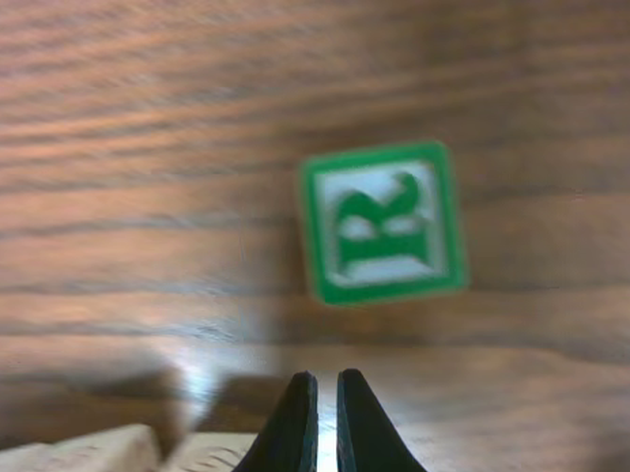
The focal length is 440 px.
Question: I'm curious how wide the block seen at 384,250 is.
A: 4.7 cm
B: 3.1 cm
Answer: B: 3.1 cm

